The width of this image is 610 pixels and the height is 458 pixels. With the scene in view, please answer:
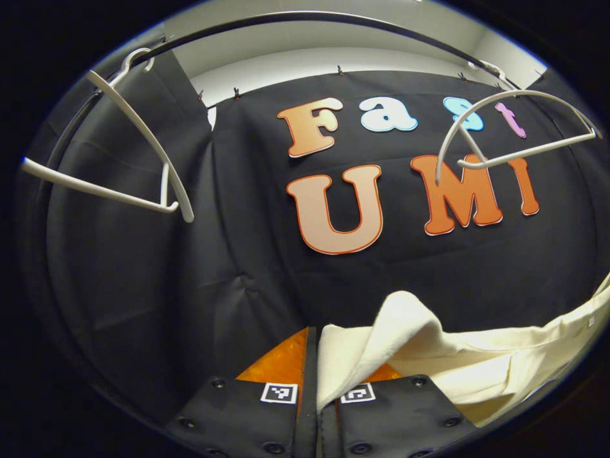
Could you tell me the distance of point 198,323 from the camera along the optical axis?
51.4cm

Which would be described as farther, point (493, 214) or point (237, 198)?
point (237, 198)

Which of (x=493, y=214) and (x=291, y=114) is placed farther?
(x=291, y=114)

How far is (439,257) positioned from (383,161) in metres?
0.411

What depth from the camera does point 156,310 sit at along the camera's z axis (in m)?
0.414

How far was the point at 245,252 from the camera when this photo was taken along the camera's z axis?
2.390 feet

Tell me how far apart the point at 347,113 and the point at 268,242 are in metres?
0.650

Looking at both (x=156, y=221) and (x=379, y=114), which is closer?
(x=156, y=221)

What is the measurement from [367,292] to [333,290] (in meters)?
0.115

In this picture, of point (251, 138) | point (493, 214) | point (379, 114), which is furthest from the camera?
point (251, 138)

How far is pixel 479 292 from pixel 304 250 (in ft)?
2.162

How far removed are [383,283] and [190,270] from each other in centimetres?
62.6

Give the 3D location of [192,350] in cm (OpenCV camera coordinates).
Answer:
(-35.6, 41.6, 45.3)

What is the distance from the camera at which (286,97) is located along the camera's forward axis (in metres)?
0.758

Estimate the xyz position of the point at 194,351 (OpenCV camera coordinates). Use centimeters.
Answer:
(-34.9, 42.0, 45.7)

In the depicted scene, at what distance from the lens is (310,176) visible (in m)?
0.705

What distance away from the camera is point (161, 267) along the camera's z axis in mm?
476

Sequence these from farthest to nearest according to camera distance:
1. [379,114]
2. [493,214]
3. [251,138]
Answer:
1. [251,138]
2. [379,114]
3. [493,214]

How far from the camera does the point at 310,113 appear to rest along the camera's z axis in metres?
0.717

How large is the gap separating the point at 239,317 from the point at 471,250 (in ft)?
2.695

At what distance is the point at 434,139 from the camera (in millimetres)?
572

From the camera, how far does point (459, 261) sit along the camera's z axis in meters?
0.525

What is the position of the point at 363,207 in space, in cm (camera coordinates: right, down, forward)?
(18.9, -8.2, 65.0)
